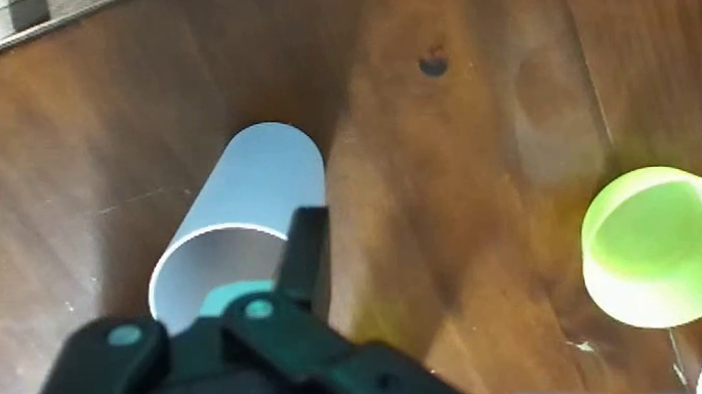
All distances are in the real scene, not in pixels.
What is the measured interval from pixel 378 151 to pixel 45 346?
0.994ft

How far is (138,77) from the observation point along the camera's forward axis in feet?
1.655

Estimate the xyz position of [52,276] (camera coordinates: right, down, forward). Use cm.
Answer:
(-21.9, 5.8, 57.5)

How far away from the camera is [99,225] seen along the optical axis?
55.5 centimetres

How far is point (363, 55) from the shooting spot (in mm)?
496

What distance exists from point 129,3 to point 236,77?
0.265ft

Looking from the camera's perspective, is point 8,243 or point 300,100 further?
point 8,243

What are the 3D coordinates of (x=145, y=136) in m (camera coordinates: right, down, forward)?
(-0.141, -0.042, 0.523)

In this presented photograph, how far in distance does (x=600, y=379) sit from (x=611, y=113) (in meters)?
0.234

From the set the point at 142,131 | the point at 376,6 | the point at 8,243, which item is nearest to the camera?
the point at 376,6

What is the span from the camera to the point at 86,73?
0.504 meters

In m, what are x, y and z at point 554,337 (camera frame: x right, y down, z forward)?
(0.163, 0.112, 0.599)

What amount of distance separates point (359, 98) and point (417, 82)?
41 mm

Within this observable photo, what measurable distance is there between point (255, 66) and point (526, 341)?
0.304 metres

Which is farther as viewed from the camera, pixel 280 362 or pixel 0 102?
pixel 0 102

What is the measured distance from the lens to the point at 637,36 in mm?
489

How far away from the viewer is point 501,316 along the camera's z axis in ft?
1.937

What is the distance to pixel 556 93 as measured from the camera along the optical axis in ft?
1.667

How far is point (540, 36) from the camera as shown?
19.26 inches

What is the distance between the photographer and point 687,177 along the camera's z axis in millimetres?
499

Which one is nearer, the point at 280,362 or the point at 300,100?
the point at 280,362

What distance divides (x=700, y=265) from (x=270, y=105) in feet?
1.106

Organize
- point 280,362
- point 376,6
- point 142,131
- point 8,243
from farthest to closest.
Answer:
point 8,243
point 142,131
point 376,6
point 280,362
